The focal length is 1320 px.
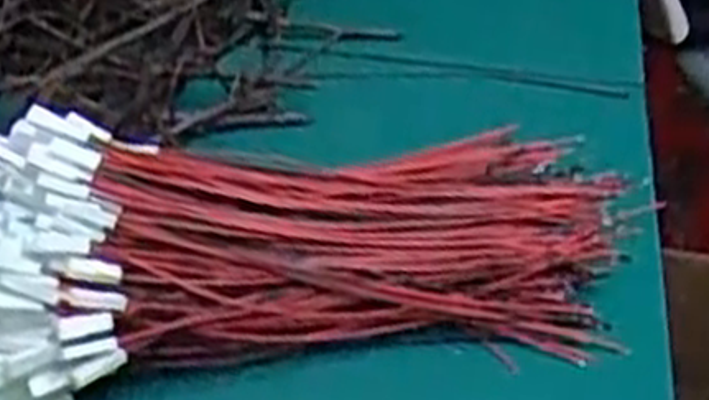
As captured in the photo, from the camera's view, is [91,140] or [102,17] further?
[102,17]

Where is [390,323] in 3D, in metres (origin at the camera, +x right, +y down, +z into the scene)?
(0.014, 0.048, 0.514)

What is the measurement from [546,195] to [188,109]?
0.578ft

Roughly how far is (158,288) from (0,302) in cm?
5.6

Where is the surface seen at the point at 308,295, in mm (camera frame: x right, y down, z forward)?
(-17, 36, 505)

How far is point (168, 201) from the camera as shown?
506 millimetres

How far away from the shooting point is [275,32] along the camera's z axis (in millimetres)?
657

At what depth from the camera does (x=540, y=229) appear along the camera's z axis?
0.541m

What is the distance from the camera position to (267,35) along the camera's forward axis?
2.149 feet

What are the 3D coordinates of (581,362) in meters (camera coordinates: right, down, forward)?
(0.090, 0.065, 0.523)

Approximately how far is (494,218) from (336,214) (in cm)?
6.6

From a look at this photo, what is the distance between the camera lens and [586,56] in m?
0.863

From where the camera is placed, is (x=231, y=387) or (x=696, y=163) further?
(x=696, y=163)

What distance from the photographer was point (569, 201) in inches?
21.61

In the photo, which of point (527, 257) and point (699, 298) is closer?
point (527, 257)

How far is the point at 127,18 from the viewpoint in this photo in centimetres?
62.0

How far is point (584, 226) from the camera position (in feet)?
1.781

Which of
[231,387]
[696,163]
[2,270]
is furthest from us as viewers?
[696,163]

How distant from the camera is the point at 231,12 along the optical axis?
64.1cm

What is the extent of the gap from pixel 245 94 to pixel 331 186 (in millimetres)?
105

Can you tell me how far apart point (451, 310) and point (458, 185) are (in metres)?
0.062

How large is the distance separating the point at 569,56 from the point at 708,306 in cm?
38.3

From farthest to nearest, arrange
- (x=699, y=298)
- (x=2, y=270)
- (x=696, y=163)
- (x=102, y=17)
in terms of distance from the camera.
(x=696, y=163) → (x=699, y=298) → (x=102, y=17) → (x=2, y=270)
